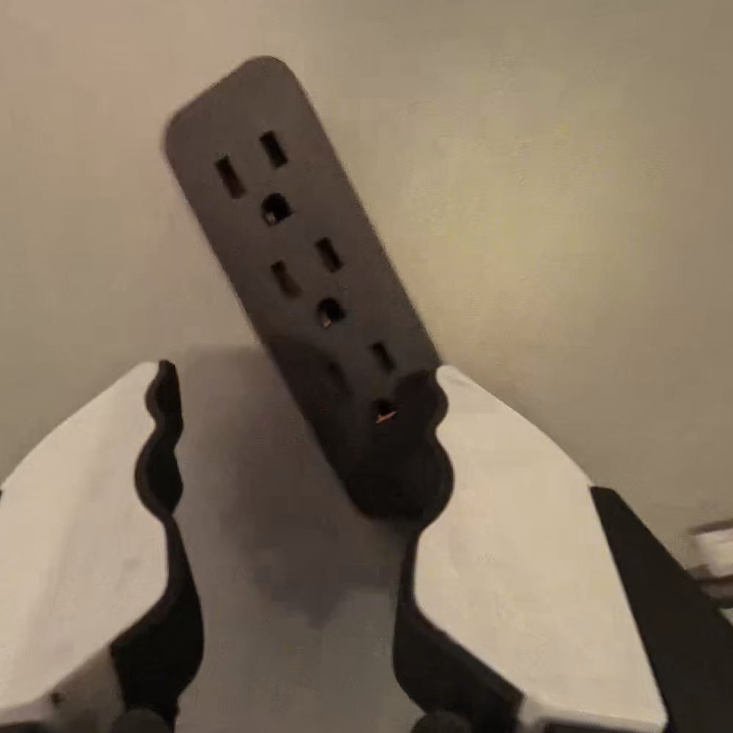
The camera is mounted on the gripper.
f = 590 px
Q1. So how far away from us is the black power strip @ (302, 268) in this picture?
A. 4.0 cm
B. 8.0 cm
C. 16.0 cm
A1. C. 16.0 cm

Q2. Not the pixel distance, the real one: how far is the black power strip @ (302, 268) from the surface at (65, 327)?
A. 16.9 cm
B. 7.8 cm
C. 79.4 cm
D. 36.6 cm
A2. B. 7.8 cm

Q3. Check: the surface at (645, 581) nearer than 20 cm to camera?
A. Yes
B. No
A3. A. Yes

